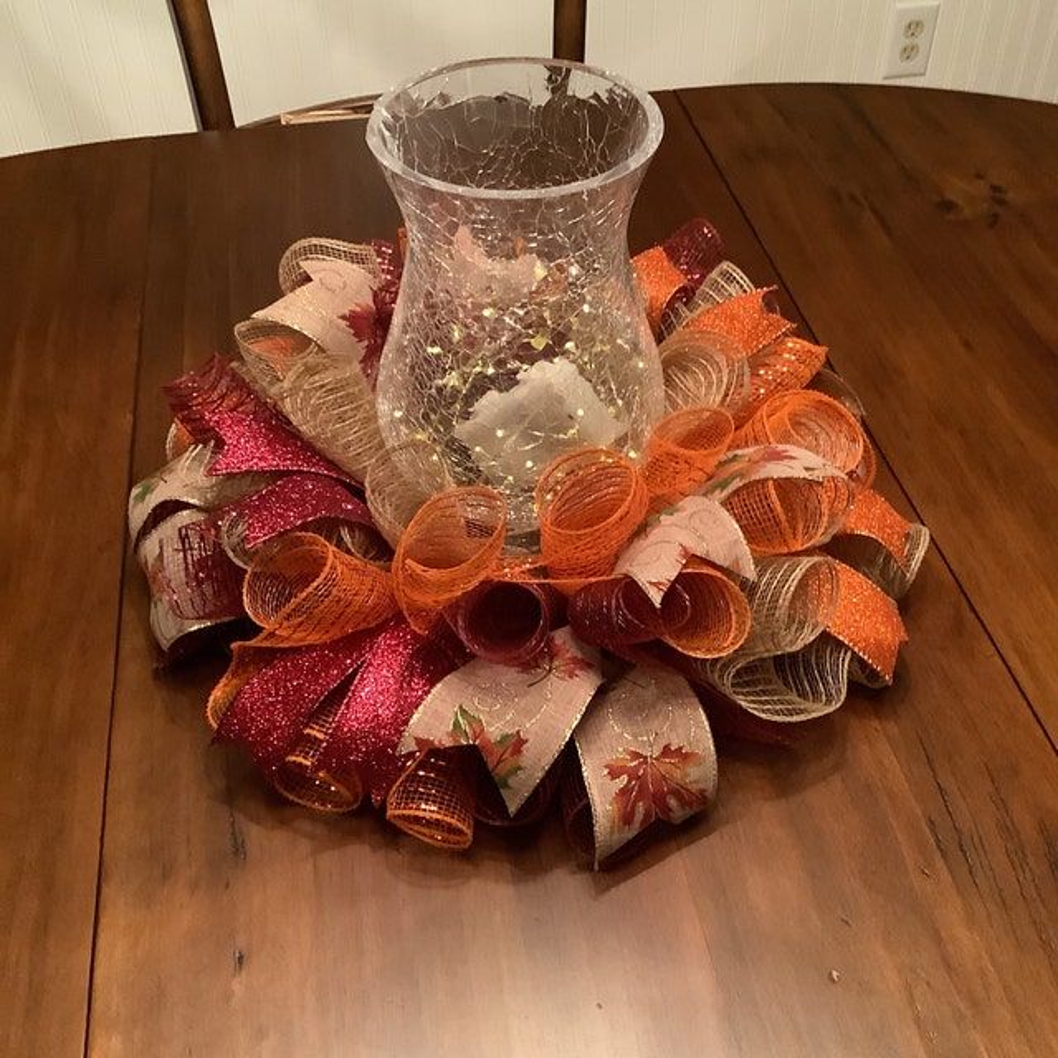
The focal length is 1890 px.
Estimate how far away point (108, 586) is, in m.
1.13
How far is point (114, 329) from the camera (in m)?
1.34
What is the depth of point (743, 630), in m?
0.99
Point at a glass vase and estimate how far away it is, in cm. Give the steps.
Location: (516, 270)
Edges: (516, 58), (516, 531)
Apparent span = 531 - 58 = 473 px
Physical span ≈ 27.0 cm
Depth = focal length · physical span / apparent span = 1890 · 27.0 / 473 = 107.9 cm
